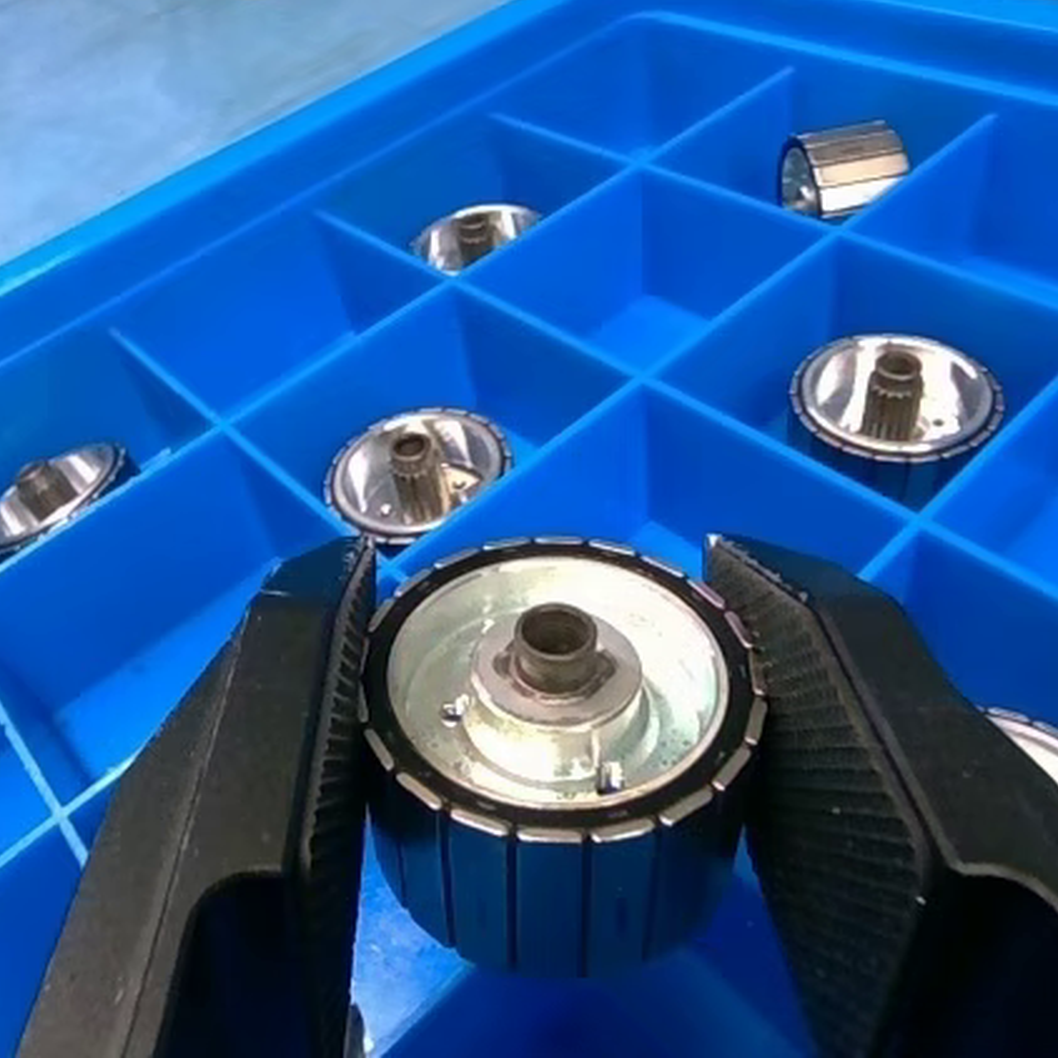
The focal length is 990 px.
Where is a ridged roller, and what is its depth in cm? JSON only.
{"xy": [557, 745], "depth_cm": 7.6}
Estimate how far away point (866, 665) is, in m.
0.070
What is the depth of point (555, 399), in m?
0.199
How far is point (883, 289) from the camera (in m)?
0.192
